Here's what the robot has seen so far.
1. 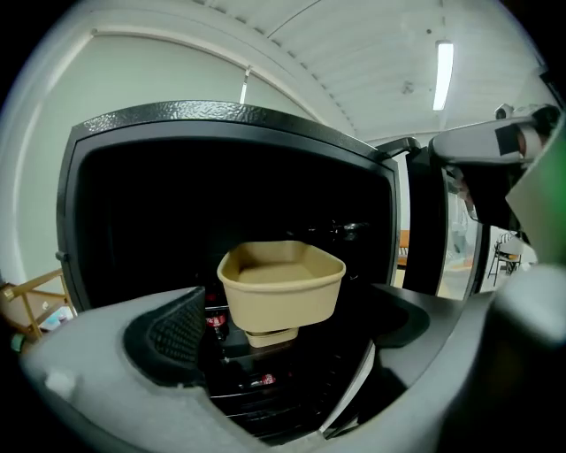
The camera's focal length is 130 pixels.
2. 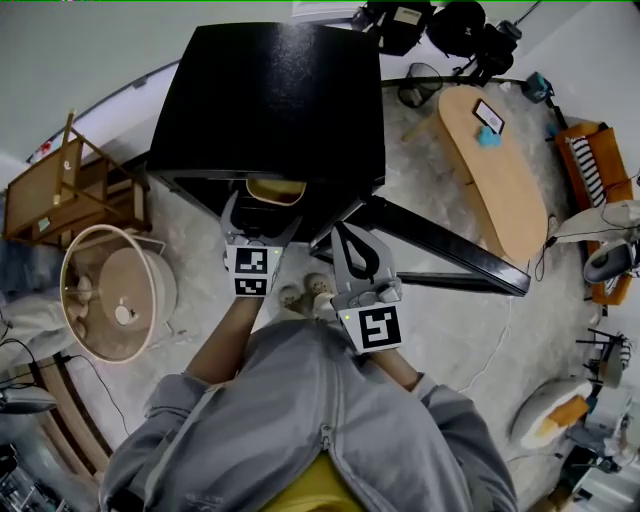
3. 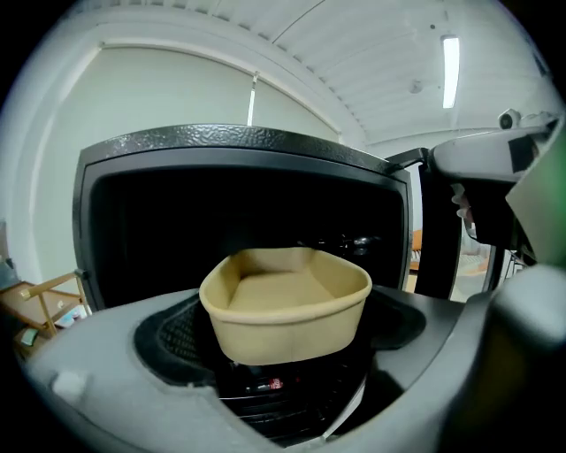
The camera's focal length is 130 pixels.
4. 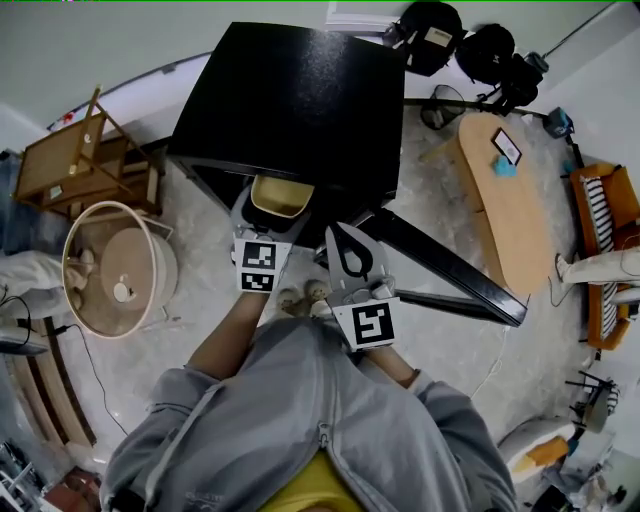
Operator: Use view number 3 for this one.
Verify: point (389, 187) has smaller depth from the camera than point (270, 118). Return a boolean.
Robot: True
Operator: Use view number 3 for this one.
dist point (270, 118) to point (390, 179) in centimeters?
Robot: 150.5 centimeters
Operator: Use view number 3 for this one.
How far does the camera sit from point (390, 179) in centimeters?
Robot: 12.7 centimeters
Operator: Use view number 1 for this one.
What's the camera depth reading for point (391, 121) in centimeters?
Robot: 181.5 centimeters
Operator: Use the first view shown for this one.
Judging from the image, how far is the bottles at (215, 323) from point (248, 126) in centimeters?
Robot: 41.9 centimeters
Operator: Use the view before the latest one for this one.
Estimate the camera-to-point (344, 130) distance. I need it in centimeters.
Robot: 203.5 centimeters
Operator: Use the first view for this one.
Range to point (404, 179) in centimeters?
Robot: 212.3 centimeters
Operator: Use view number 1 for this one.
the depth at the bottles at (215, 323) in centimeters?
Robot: 28.3 centimeters
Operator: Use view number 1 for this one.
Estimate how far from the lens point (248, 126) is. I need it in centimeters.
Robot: 8.0 centimeters
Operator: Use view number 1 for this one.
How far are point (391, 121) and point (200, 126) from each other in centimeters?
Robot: 342.0 centimeters
